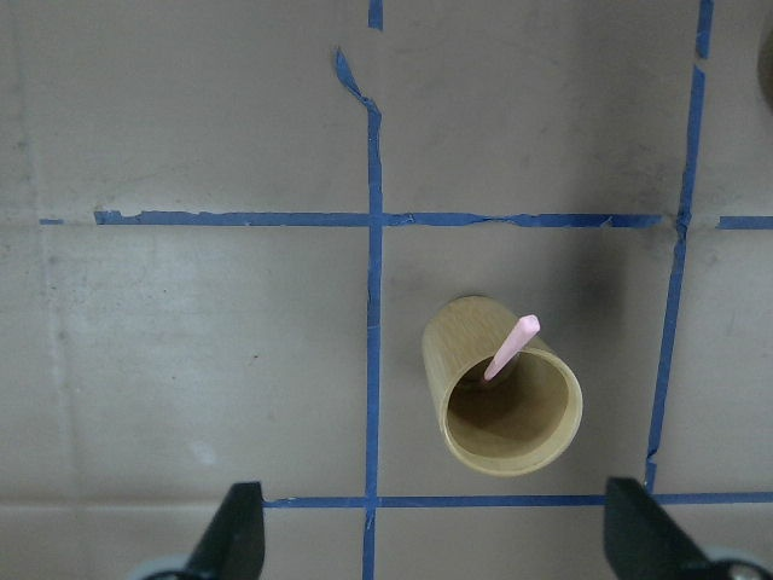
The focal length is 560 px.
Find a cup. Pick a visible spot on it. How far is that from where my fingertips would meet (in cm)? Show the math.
Where the fingertips would meet: at (431, 496), depth ≈ 16.0 cm
Cup: at (505, 425), depth ≈ 37.9 cm
Forward = object depth - fingertip depth = 37.9 - 16.0 = 21.9 cm
Right of the fingertips ≈ 6.5 cm
Down from the fingertips ≈ 3.5 cm
Straight-line distance = √(forward² + right² + down²) = √(21.9² + 6.5² + 3.5²) = 23.1 cm
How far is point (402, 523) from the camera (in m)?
0.478
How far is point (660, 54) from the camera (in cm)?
40.3
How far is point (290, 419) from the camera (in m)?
0.454
